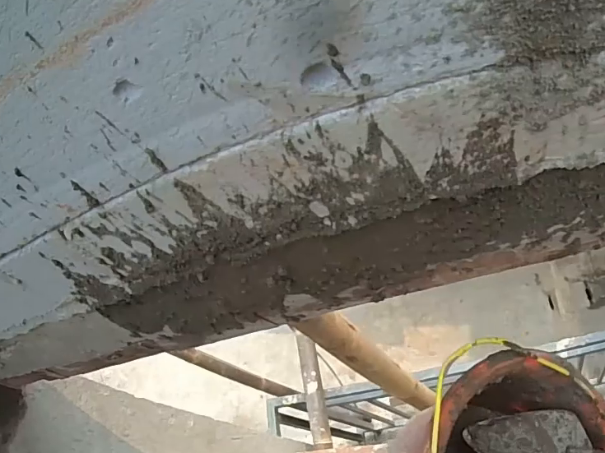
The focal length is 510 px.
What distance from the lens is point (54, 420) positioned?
36.42 inches

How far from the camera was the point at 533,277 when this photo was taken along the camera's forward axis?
6.87 metres

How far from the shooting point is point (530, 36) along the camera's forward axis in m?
0.23

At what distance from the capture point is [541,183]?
345 millimetres

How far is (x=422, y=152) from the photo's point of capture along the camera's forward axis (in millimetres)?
317

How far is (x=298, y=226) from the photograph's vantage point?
0.39 metres

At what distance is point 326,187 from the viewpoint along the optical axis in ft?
1.14

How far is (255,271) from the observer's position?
1.476 ft
